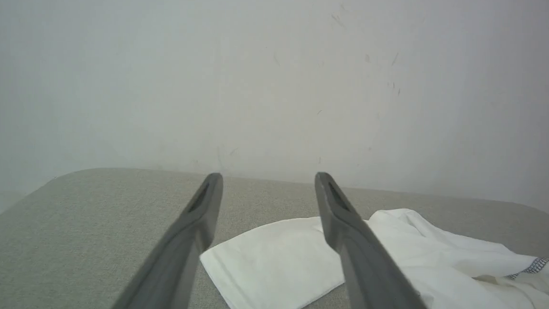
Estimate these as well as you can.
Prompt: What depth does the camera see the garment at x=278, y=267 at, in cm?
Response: 27.1

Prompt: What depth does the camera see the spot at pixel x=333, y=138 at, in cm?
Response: 60.0

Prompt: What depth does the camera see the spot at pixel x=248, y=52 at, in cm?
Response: 51.7

